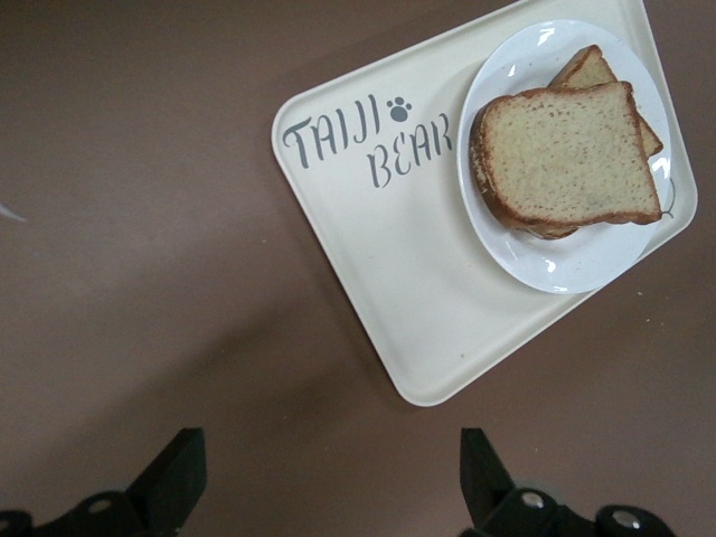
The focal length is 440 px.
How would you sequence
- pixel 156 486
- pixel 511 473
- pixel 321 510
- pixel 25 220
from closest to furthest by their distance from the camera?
pixel 156 486, pixel 25 220, pixel 321 510, pixel 511 473

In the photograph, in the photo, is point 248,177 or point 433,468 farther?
point 433,468

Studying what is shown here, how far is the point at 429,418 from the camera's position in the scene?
370mm

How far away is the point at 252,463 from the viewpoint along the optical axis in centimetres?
32.3

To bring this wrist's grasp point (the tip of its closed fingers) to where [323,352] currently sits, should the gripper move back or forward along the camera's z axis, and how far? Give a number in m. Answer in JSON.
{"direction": "forward", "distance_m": 0.172}

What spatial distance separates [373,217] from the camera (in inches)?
13.48

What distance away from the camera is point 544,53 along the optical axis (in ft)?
1.153

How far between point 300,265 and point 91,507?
23.3 centimetres

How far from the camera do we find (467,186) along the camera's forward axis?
1.081ft

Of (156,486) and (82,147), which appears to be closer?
(156,486)

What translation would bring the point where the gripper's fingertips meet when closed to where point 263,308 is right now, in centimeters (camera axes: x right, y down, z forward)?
(-6.2, -3.7, 15.5)

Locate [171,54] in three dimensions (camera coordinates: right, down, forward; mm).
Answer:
(-127, -147, 288)

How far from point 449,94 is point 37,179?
0.303 meters

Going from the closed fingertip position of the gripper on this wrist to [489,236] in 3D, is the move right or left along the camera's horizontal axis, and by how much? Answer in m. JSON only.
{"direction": "right", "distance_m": 0.111}

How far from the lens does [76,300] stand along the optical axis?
0.916ft

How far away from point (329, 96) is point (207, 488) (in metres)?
0.303

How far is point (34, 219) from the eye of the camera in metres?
0.269

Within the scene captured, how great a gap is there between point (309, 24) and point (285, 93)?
0.055 metres

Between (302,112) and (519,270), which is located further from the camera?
(519,270)

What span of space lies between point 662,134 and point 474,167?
215 millimetres

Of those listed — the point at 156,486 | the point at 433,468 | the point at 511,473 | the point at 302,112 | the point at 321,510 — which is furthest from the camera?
the point at 511,473

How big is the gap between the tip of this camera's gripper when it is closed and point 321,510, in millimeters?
220

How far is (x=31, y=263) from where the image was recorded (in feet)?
0.886

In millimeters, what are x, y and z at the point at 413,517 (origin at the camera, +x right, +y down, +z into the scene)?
(45, 210, 371)

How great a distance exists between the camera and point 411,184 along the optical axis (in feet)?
1.156

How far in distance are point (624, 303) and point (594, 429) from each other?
13.0 cm

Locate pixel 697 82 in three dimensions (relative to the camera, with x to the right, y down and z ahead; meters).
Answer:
(0.350, -0.199, 0.448)
